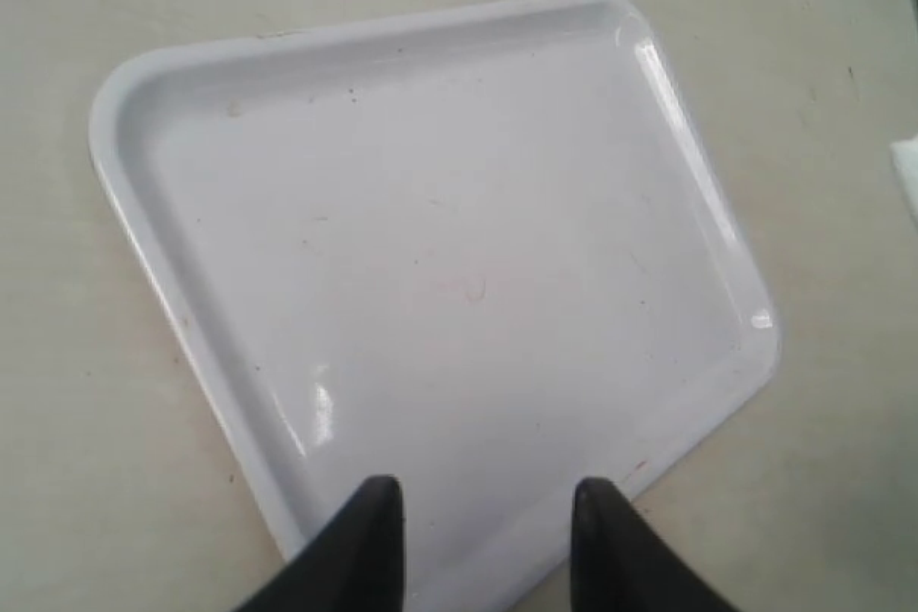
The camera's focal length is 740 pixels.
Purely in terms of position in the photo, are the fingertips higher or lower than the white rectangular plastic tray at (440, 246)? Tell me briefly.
The fingertips are lower in the photo.

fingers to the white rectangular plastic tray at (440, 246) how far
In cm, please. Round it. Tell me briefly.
Around 16 centimeters, I'd say.

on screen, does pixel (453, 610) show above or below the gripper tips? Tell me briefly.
Pixel (453, 610) appears below the gripper tips in the camera image.

